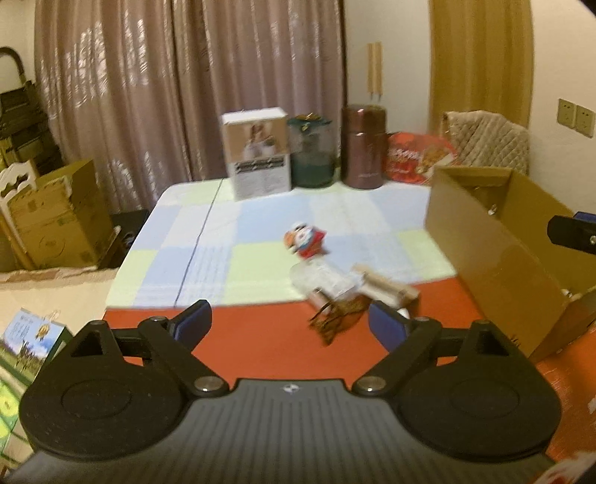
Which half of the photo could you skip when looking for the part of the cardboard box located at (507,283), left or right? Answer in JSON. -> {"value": "left"}
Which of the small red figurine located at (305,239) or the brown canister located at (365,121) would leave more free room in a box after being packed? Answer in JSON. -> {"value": "the small red figurine"}
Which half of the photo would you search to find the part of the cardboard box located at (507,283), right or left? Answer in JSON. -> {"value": "right"}
